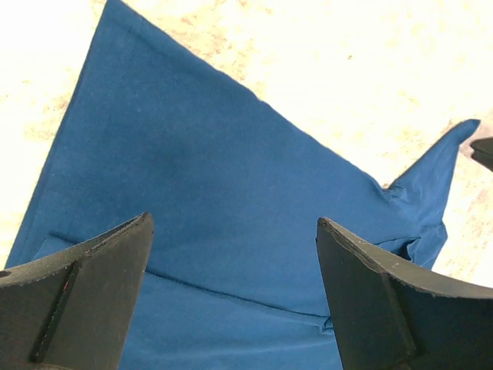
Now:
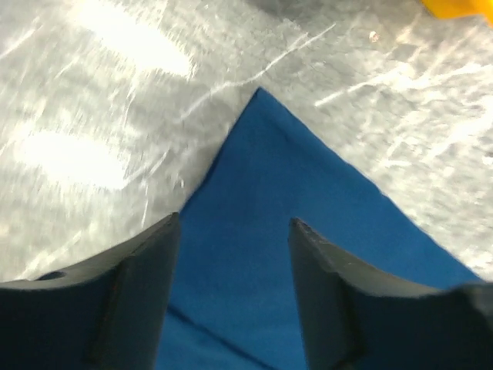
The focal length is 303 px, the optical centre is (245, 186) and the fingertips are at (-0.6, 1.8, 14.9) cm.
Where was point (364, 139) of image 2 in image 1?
[232, 47]
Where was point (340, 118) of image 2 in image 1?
[203, 27]
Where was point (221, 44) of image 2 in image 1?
out of view
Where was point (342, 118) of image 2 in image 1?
[205, 27]
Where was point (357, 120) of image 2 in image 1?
[220, 29]
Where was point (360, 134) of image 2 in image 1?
[227, 43]
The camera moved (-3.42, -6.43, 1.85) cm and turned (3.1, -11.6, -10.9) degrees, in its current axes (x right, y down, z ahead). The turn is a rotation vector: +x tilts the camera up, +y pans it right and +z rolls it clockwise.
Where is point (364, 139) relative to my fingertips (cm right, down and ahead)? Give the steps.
Match in image 1: (232, 47)
Lens distortion: small
Without the rotation = (232, 47) rotated by (-3.1, 11.6, 10.9) degrees = (318, 70)
Parallax in y = 70 - 139 = -69 px
Pixels from centre = 70 - 186 = -116 px
Depth = (focal length * move down - pixels from centre * move ahead) / parallax = (303 * (-6.43) - (-116) * 1.85) / (-69) = (-1948.29 - (-214.6)) / (-69) = -1733.69 / (-69) = 25.1 cm
Right of the camera = (x - centre x) * depth / focal length = (364 - 245) * 25.1 / 303 = 9.9 cm
Down from the camera = (y - centre y) * depth / focal length = (139 - 186) * 25.1 / 303 = -3.9 cm
Offset = (right, down, depth) - fingertips = (9.9, -3.9, 25.1) - (-0.6, 1.8, 14.9) = (10.5, -5.7, 10.2) cm
If I closed now, would that point be between the fingertips? no
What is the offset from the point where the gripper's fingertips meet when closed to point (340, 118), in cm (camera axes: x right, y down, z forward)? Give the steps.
Match in image 1: (203, 27)
Lens distortion: small
Without the rotation = (203, 27) rotated by (-3.1, 11.6, 10.9) degrees = (293, 48)
Parallax in y = 48 - 118 = -70 px
Pixels from centre = 48 - 186 = -138 px
Depth = (focal length * move down - pixels from centre * move ahead) / parallax = (303 * (-6.43) - (-138) * 1.85) / (-70) = (-1948.29 - (-255.3)) / (-70) = -1692.99 / (-70) = 24.2 cm
Right of the camera = (x - centre x) * depth / focal length = (340 - 245) * 24.2 / 303 = 7.6 cm
Down from the camera = (y - centre y) * depth / focal length = (118 - 186) * 24.2 / 303 = -5.4 cm
Offset = (right, down, depth) - fingertips = (7.6, -5.4, 24.2) - (-0.6, 1.8, 14.9) = (8.2, -7.2, 9.3) cm
If I closed now, would that point be between the fingertips? no
